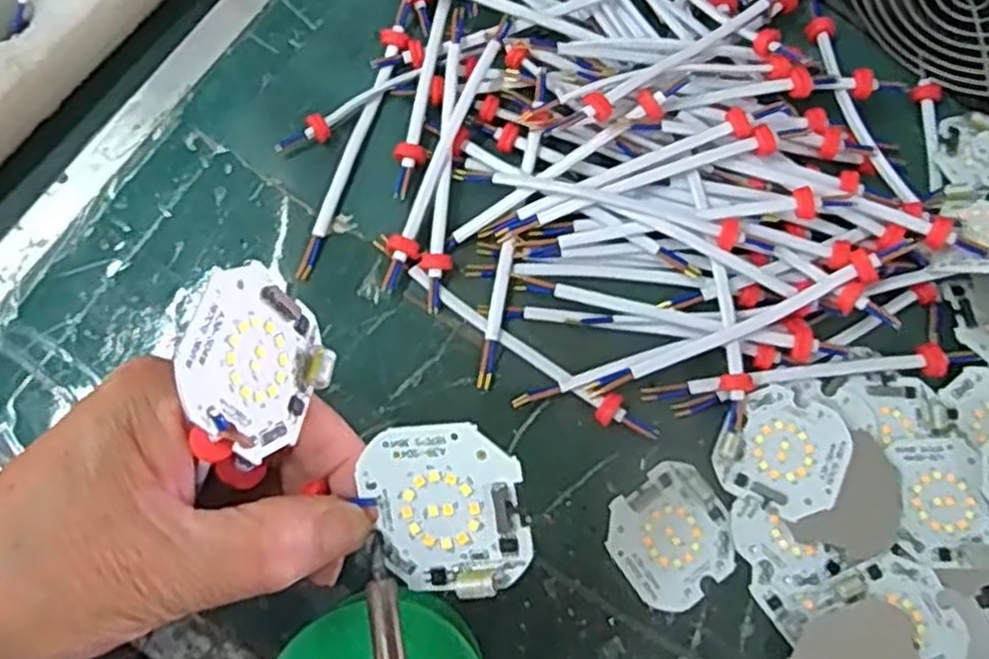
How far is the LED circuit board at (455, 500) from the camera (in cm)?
21.5
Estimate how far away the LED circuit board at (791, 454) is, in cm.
30.9
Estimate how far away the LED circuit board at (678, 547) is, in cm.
30.6
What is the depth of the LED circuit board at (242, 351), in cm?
20.7
